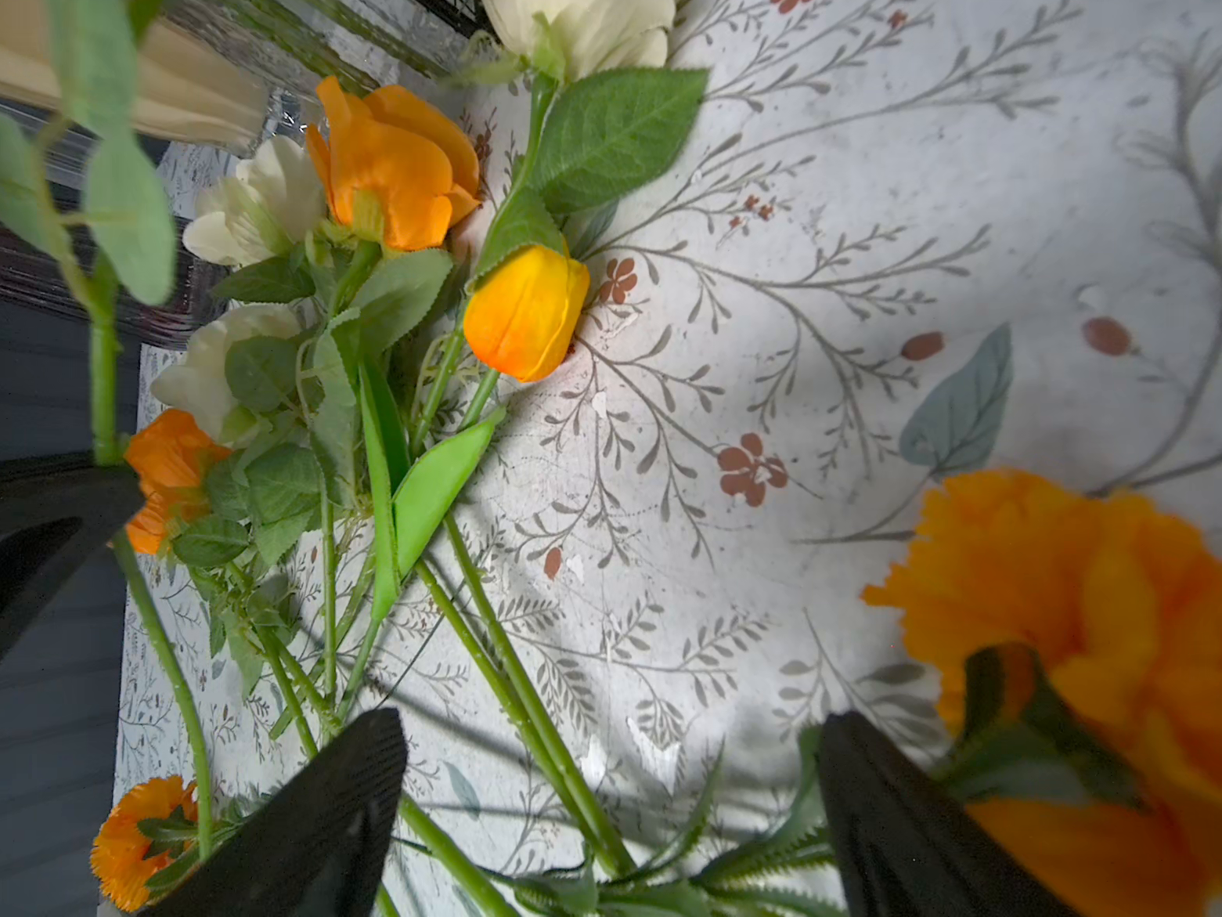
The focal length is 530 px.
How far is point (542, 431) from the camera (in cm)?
19.8
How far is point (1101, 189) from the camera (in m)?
0.105
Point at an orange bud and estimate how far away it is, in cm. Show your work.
Pixel: (525, 305)
Endpoints: (479, 289), (573, 332)
Apparent span = √((573 - 479)² + (332 - 289)²) = 103 px
Real span ≈ 3.2 cm
Depth = focal length · real span / apparent span = 530 · 3.2 / 103 = 16.5 cm
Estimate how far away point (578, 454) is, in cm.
18.6
